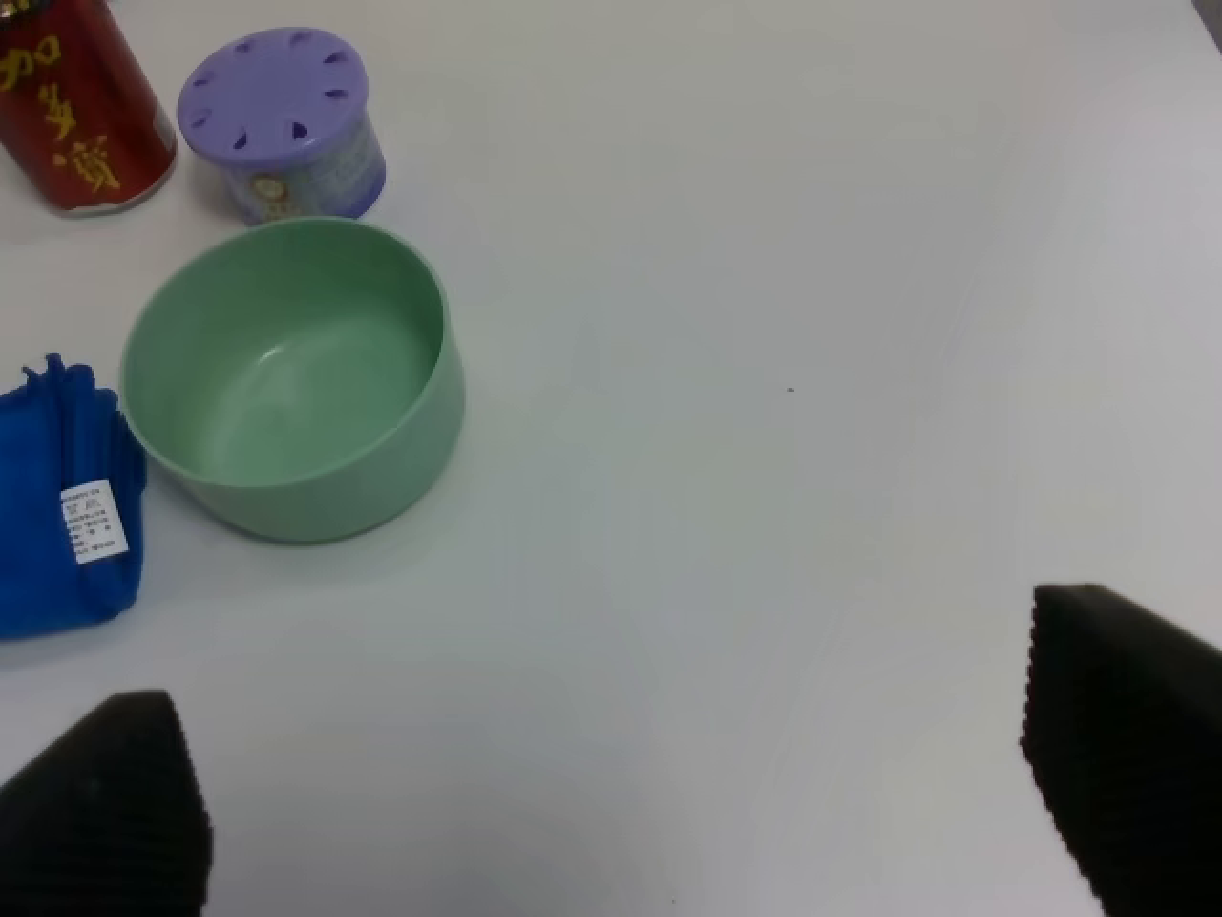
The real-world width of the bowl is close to 11.6 cm.
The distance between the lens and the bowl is 46.9 cm.
